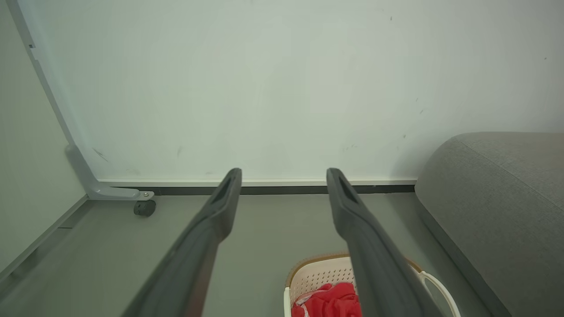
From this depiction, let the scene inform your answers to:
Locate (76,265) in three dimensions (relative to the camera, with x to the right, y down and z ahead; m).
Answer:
(-0.548, 0.260, 0.525)

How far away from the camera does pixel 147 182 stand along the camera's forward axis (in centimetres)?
71.6

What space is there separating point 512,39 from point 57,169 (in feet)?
4.421

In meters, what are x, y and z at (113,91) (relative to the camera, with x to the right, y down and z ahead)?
(-0.474, -0.213, 0.570)

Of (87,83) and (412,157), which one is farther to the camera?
(412,157)

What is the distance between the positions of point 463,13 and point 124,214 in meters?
1.171

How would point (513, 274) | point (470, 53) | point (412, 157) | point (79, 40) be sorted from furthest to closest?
point (412, 157), point (470, 53), point (79, 40), point (513, 274)

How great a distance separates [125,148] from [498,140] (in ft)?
3.497

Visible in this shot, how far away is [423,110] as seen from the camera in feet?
2.228

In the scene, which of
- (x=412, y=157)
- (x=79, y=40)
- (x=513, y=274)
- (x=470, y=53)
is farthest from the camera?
(x=412, y=157)

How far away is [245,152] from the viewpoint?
70.6cm

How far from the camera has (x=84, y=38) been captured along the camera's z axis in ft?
1.633

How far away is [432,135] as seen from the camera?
0.732m

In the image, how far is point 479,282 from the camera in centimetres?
48.0

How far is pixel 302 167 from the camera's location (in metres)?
0.756

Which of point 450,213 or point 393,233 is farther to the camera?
point 393,233

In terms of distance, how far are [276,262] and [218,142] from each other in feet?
1.329

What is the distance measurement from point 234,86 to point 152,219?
493mm

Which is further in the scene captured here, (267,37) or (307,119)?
(307,119)

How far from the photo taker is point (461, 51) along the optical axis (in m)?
0.590

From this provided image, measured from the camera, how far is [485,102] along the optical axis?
2.233ft

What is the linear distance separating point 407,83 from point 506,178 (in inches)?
14.05

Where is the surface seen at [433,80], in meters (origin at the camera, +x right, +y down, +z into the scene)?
(0.460, -0.268, 0.631)
